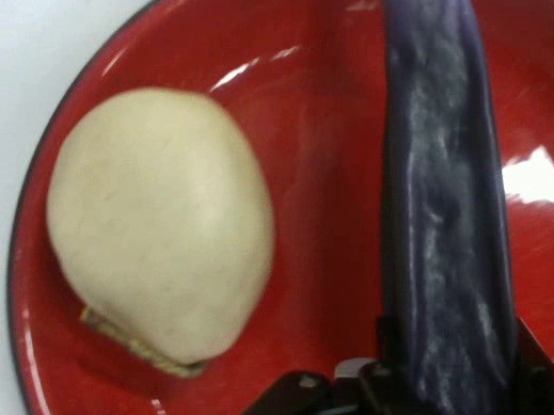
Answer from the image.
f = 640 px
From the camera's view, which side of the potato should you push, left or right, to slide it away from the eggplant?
right
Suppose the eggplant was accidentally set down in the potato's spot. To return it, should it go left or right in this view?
right
